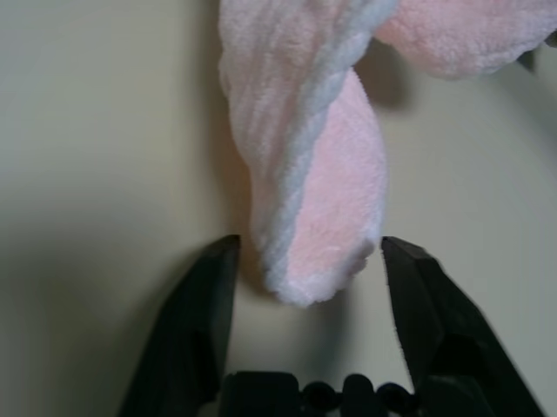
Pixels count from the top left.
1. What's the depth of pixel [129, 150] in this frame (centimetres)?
13.1 cm, roughly.
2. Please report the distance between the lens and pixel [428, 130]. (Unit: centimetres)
It's roughly 22.4 cm from the lens.
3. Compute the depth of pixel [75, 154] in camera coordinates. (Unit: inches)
It's roughly 4.8 in from the lens.
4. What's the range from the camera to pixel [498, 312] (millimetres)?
Approximately 173 mm.
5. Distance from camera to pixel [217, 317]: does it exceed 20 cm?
no
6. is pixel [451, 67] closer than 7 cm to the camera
no
